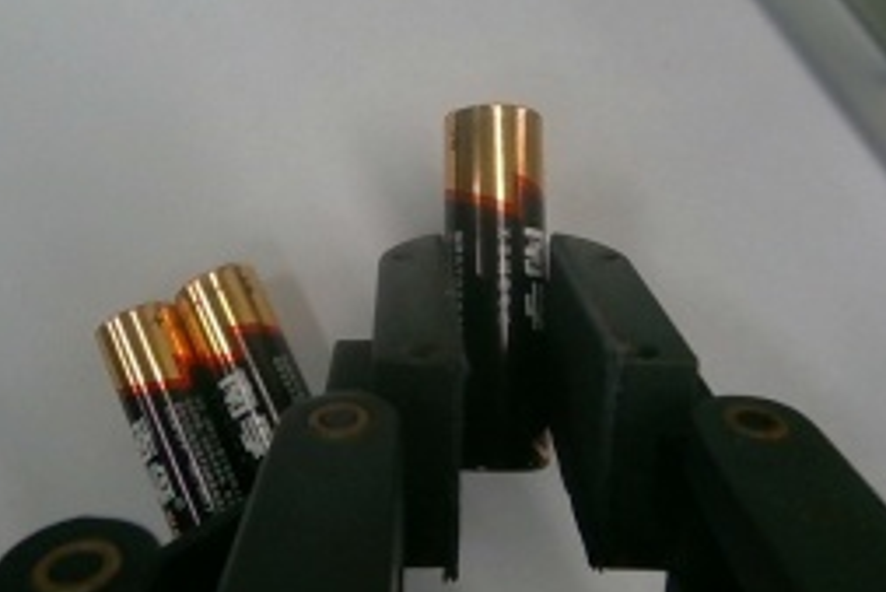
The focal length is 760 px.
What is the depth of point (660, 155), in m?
0.140
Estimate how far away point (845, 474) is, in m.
0.063
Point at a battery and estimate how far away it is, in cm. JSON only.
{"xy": [495, 176], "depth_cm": 9.7}
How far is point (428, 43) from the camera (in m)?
0.148
